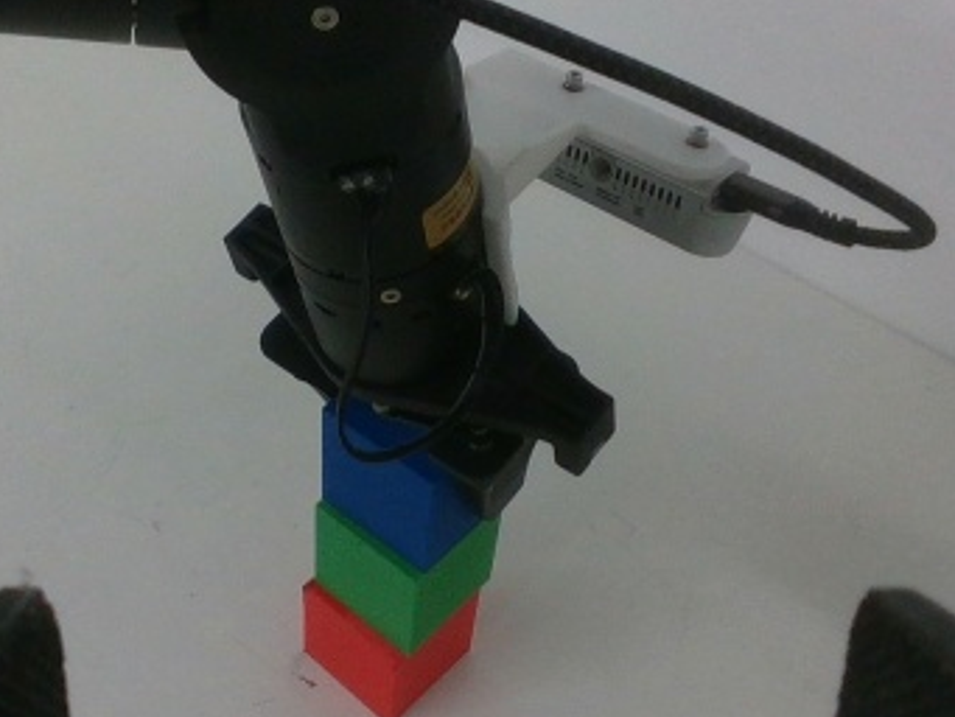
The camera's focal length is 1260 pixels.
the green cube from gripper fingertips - 34.1 cm.
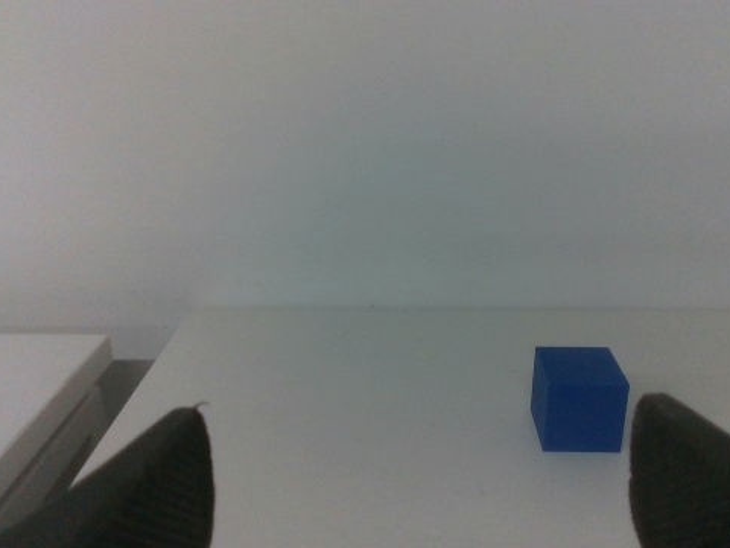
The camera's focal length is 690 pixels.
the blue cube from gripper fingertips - 33.6 cm.
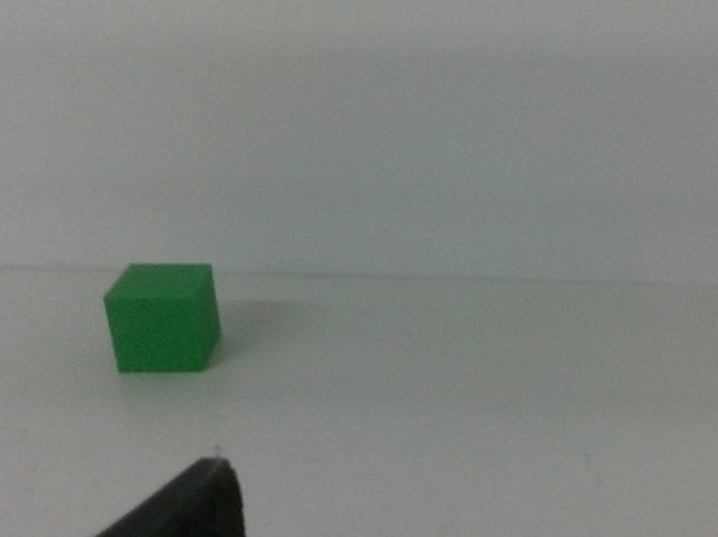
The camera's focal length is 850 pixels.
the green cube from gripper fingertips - 42.6 cm.
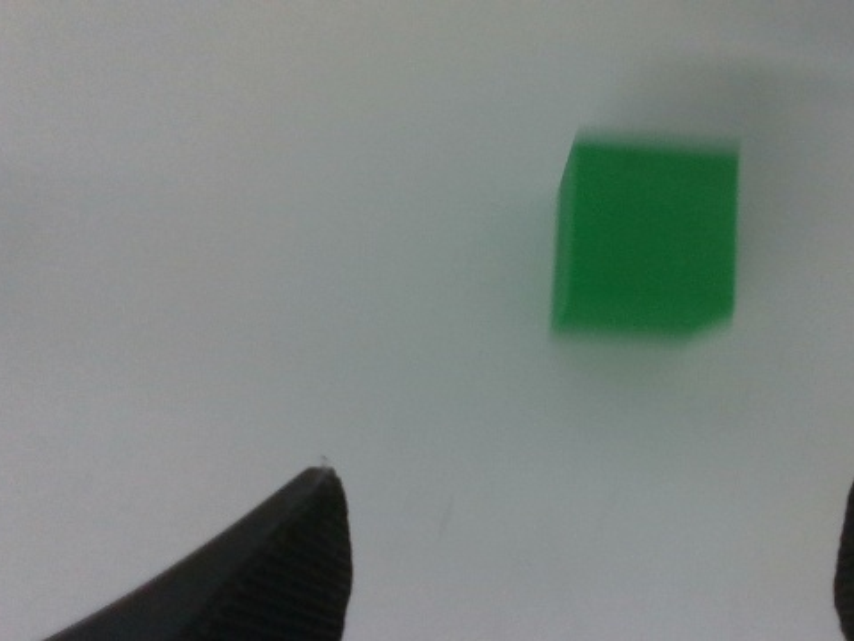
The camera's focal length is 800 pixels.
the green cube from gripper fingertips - 13.6 cm.
